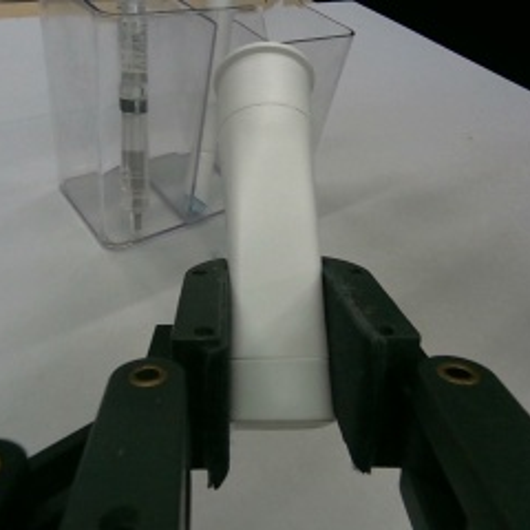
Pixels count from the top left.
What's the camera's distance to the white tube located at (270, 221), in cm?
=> 9.2 centimetres
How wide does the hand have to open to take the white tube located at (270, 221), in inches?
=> 0.7 inches
